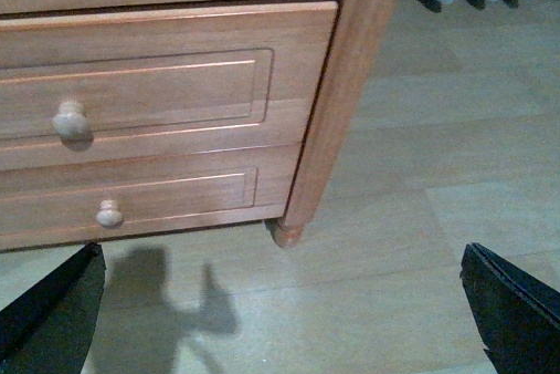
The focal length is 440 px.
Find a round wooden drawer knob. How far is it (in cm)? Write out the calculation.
Pixel: (71, 123)
Edge pixels: (53, 126), (85, 117)
Span in the image = sqrt((85 - 53)^2 + (126 - 117)^2) = 33 px
Physical span: about 2.3 cm
Distance = focal length * physical span / span in the image = 440 * 2.3 / 33 = 30.7 cm
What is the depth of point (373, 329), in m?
0.56
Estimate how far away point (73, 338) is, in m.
0.09
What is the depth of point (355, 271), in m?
0.60
